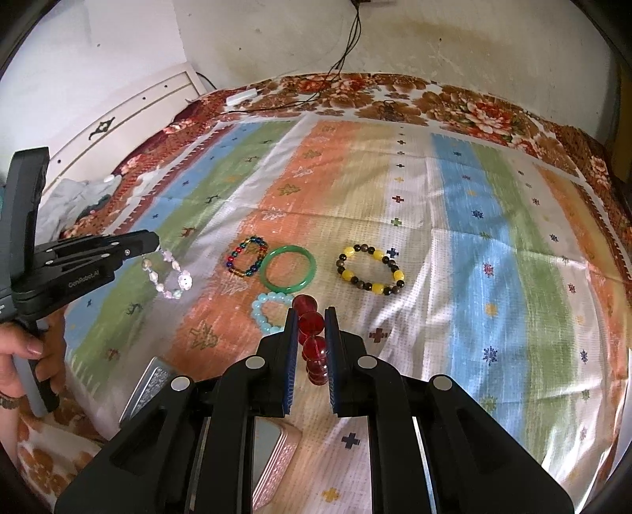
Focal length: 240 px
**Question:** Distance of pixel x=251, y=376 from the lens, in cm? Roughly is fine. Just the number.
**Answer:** 7

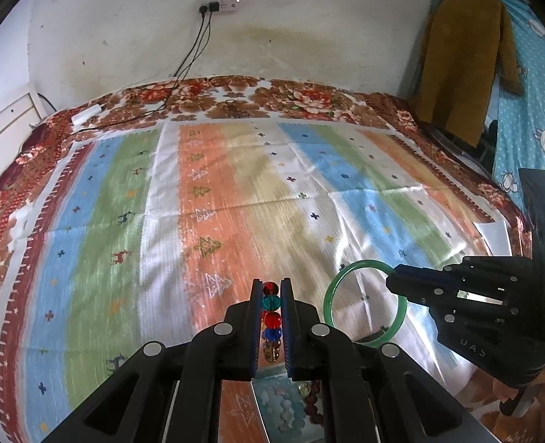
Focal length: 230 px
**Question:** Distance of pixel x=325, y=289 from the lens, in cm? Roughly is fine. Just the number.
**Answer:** 30

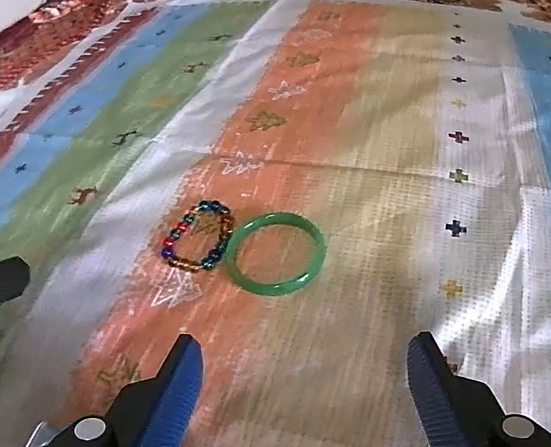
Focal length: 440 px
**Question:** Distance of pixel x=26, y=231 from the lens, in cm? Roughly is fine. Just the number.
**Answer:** 37

